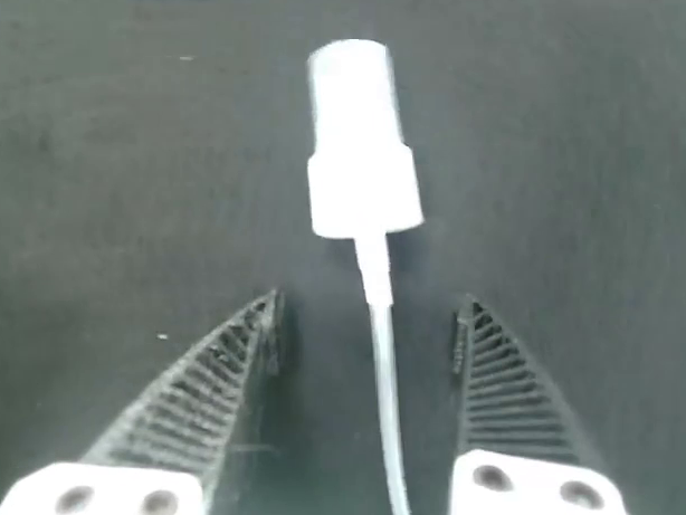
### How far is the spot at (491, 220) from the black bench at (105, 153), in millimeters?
~106 mm

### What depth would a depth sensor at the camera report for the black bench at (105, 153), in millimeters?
~132 mm

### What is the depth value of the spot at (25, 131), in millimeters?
~129 mm

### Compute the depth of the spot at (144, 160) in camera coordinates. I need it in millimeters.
~133 mm

